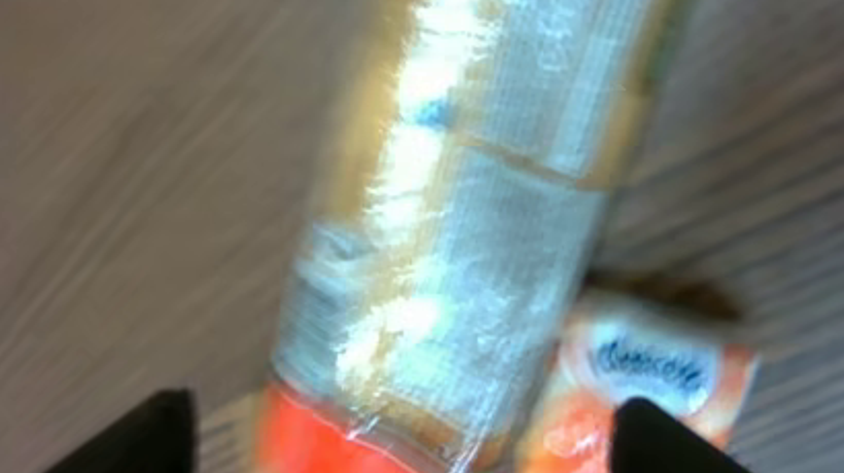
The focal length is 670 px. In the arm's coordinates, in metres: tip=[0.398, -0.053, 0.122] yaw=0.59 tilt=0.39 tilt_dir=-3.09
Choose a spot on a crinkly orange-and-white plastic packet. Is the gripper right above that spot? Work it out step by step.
Crinkly orange-and-white plastic packet: pixel (633, 354)
Going straight down, the gripper lands at: (525, 233)
Gap right in the picture ≈ 0.031 m
Gap up in the picture ≈ -0.034 m
Picture right, in the arm's axes = (cos(yaw), sin(yaw)) = (cos(0.59), sin(0.59)) = (0.831, 0.556)
Picture up, in the arm's axes = (-sin(yaw), cos(yaw)) = (-0.556, 0.831)
Move = gap right × picture right + gap up × picture up = 0.031 × (0.831, 0.556) + (-0.034) × (-0.556, 0.831) = (0.045, -0.011) m
Goal = tip + move = (0.398, -0.053) + (0.045, -0.011) = (0.443, -0.064) m
Distance to move = √(0.045² + (-0.011)²) = 0.046 m
Lined up (within 0.02 m)? 0.046 ≥ 0.02, so no
